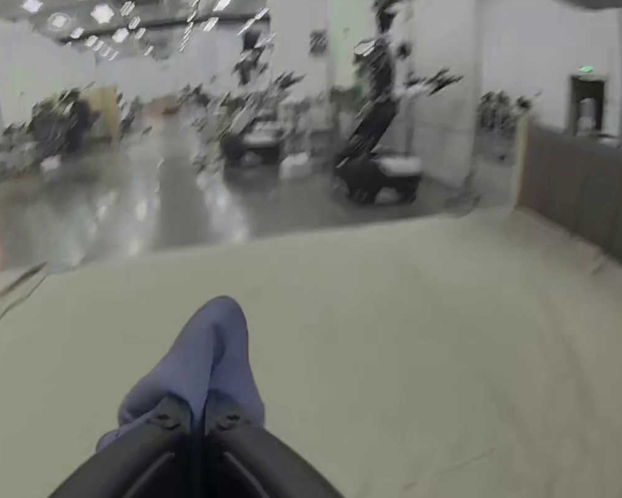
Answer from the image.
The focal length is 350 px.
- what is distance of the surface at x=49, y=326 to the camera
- approximately 58.9 cm
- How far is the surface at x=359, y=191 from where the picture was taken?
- approximately 276.1 cm
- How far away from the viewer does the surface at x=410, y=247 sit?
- approximately 104.3 cm
